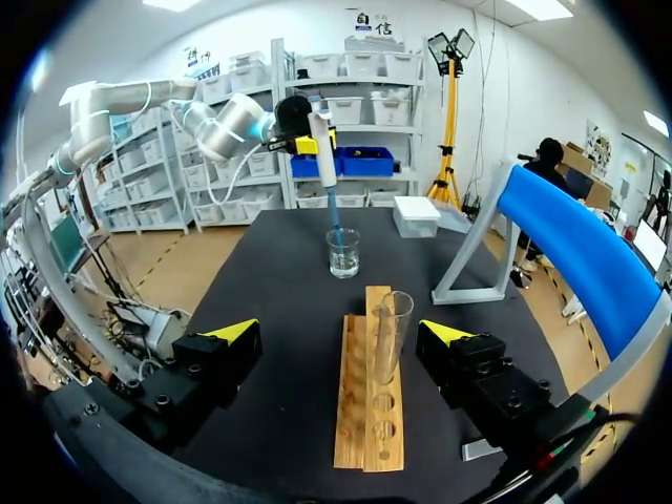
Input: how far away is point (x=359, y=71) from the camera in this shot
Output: 1.34 m
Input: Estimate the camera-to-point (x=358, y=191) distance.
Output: 2.11 m
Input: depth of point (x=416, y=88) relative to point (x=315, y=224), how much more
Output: 0.90 m
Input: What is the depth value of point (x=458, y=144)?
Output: 1.96 m
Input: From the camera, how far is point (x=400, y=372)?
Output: 0.27 m
